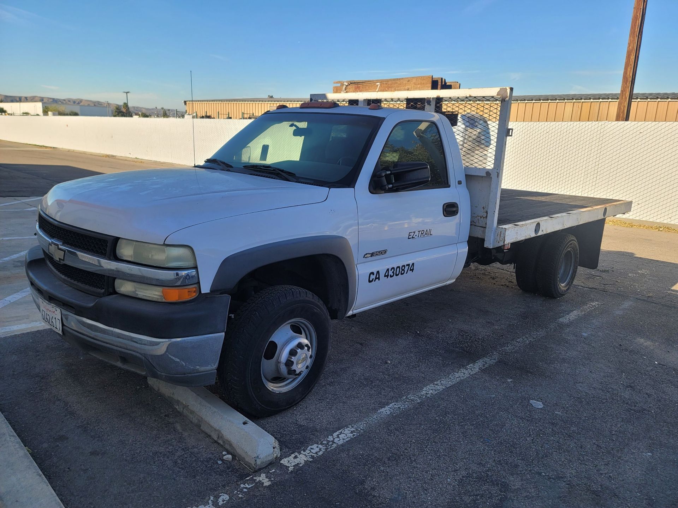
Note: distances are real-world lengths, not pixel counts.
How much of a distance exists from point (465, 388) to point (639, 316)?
126 inches

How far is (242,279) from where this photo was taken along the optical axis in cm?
335

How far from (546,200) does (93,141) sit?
3724 cm

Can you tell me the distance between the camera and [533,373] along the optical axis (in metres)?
4.43

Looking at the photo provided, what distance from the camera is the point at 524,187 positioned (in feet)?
51.2

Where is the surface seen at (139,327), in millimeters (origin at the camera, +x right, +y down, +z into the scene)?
(-1081, 397, 2805)

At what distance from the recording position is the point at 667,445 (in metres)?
3.40

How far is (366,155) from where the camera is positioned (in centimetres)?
394

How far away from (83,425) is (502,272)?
6.33m

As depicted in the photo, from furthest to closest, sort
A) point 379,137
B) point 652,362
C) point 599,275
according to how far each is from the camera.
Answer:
point 599,275 → point 652,362 → point 379,137

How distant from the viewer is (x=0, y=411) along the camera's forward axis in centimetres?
329

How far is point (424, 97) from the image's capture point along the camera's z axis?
4.97 m

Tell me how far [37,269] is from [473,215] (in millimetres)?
3692

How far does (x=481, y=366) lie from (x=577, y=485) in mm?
1580

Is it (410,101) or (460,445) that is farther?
(410,101)

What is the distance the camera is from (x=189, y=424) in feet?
11.0

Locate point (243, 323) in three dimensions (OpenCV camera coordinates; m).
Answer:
(-0.58, 0.42, 3.14)

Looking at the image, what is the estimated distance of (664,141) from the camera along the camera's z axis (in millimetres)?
12406

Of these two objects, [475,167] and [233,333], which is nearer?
[233,333]

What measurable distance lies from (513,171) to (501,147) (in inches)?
459

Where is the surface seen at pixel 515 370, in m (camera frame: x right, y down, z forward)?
(1.52, 1.01, 4.45)

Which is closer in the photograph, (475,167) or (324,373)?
(324,373)

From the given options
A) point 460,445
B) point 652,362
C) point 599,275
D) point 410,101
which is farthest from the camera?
point 599,275
